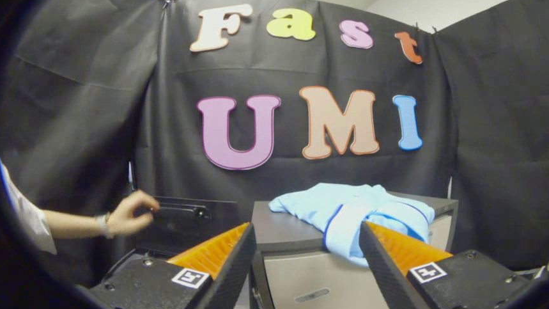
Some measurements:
the light blue shirt at [352, 211] z-depth: 0.268 m.
the cabinet at [286, 231] range from camera: 0.277 m.
nearer the camera, pixel [413, 208] or pixel [447, 110]: Pixel [413, 208].
distance camera to pixel [399, 151]: 0.815 m.
depth at pixel [344, 76]: 0.808 m.
depth diff pixel [351, 25] - pixel [290, 244]: 0.616 m.
